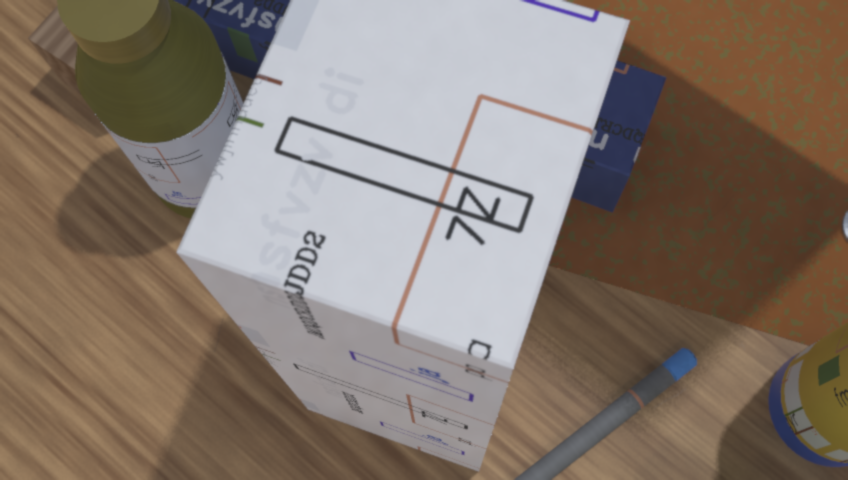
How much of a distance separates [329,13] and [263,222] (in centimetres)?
4.7

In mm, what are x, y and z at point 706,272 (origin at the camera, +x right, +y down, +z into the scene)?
(112, 13, 399)

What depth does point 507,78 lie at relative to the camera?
0.673ft

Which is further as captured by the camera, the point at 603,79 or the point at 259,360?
the point at 259,360

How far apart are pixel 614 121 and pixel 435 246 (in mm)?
200

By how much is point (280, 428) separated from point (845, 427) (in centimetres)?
19.9

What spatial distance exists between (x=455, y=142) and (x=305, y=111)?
0.03 meters

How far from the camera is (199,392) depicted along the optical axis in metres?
0.39

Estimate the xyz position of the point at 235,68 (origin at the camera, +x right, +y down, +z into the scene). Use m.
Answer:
(-0.079, -0.072, 0.426)

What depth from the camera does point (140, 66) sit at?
0.31 meters

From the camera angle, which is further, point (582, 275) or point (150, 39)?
point (582, 275)

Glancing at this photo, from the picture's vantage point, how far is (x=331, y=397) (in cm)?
32.4

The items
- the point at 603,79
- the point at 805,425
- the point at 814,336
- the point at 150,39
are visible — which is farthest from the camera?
the point at 814,336

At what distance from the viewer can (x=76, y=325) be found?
398 mm

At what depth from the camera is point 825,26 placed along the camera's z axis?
0.43 m

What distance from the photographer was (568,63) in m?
0.21

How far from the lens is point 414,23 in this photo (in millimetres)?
209

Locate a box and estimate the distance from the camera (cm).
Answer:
(403, 202), 19.7 cm
